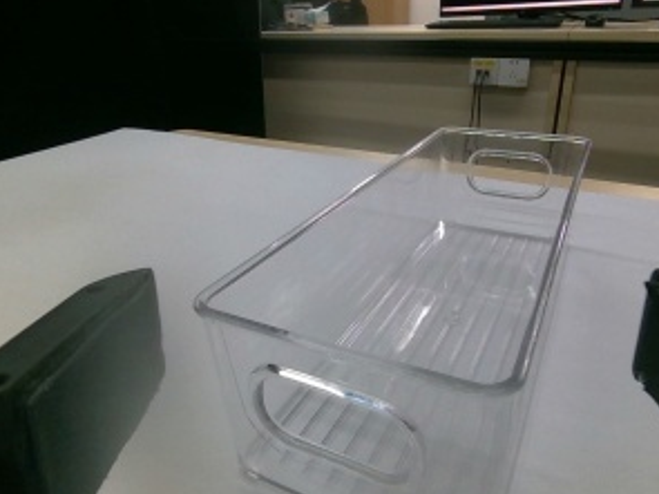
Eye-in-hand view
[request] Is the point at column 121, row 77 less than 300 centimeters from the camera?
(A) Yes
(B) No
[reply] A
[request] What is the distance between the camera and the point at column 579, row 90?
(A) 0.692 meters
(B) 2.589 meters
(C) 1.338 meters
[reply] C
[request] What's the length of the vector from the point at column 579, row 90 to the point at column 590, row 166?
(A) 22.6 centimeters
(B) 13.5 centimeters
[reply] A
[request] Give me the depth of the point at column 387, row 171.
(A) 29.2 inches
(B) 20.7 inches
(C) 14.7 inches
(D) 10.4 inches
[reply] D
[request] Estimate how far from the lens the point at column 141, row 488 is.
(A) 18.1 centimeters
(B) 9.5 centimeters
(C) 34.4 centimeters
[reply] A
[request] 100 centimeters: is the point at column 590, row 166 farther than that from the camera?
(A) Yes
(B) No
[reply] A
